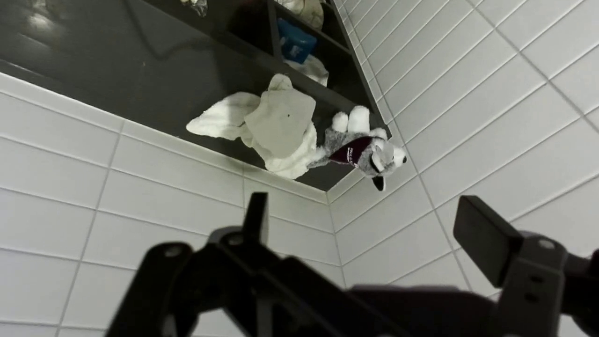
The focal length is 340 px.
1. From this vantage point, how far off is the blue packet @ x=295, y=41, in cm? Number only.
79.0
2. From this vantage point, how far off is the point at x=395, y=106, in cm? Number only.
71.2
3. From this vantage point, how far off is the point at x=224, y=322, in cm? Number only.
46.6
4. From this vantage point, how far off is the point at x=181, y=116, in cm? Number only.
57.8
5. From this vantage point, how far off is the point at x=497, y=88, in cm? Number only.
53.6
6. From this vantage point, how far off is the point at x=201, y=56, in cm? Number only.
50.2
